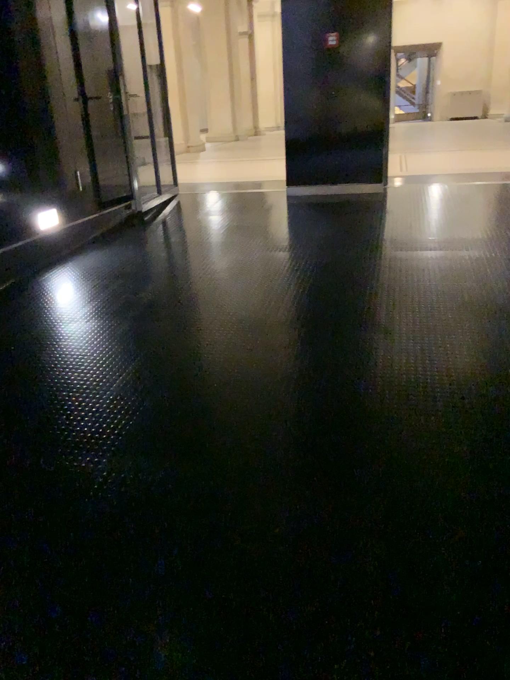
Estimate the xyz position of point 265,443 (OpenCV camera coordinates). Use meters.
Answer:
(0.04, 0.41, 2.11)

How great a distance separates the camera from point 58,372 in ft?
8.94

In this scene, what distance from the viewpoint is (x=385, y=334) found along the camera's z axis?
287 centimetres

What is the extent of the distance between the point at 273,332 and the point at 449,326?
91 cm

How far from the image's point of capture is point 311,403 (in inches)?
91.9

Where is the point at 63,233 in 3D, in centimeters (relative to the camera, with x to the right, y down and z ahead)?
(-154, -80, 456)

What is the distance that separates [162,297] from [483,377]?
78.7 inches

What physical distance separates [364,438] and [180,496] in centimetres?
70

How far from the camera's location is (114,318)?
10.9 feet

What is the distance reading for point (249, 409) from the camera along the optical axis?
2.33 metres

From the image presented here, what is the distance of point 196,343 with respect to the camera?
116 inches

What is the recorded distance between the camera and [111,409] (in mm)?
2406

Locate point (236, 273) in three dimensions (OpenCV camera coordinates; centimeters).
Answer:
(-12, -41, 389)

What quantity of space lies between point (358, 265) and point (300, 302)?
735 millimetres

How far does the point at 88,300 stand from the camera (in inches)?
142

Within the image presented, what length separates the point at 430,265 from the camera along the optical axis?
3.76 meters
